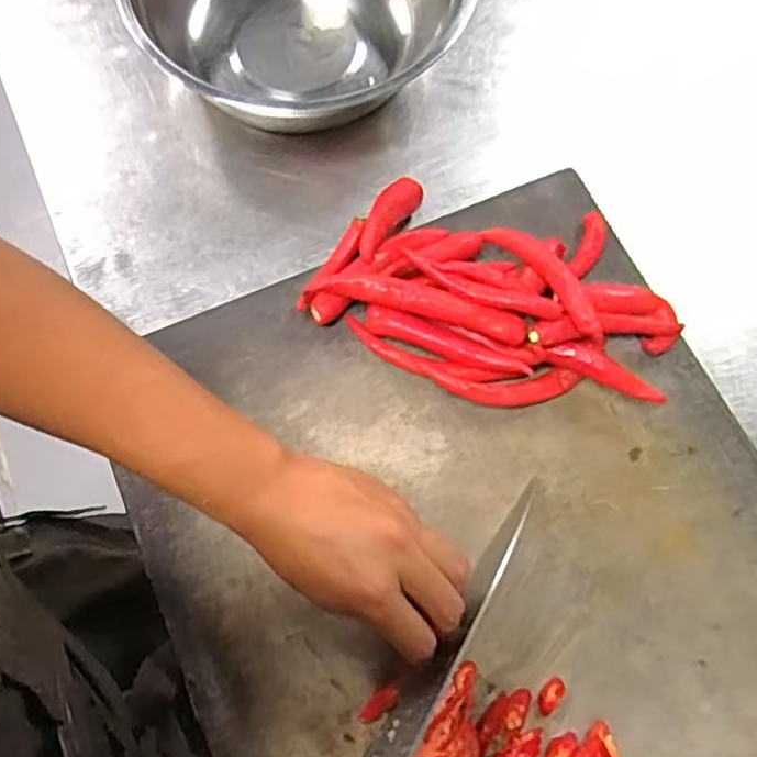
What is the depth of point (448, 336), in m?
0.434
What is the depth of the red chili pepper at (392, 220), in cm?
48.1
